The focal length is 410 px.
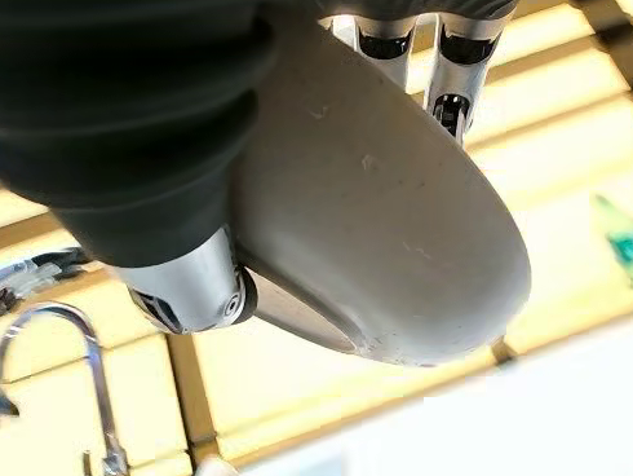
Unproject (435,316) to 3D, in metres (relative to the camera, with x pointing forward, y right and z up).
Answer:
(0.106, 0.031, -0.020)

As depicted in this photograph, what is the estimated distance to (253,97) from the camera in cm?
7.4

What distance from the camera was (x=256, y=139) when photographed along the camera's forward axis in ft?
0.279

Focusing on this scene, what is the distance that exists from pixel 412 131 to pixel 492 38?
0.054 meters

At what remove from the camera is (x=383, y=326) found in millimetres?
101

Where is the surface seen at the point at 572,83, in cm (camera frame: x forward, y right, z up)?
(104.0, 66.1, 39.9)

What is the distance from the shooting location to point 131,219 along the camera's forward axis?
0.247ft

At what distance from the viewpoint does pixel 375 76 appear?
3.46 inches

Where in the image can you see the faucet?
[101, 402]

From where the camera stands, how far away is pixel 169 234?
0.080 metres

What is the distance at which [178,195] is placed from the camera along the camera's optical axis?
0.074m

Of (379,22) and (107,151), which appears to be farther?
(379,22)

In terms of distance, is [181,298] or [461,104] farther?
[461,104]

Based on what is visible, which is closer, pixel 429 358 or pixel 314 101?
pixel 314 101

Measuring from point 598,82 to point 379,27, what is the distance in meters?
1.209

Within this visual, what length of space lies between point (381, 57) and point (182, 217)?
8.4 centimetres

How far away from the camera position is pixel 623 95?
1011mm

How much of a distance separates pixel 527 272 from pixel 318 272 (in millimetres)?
72
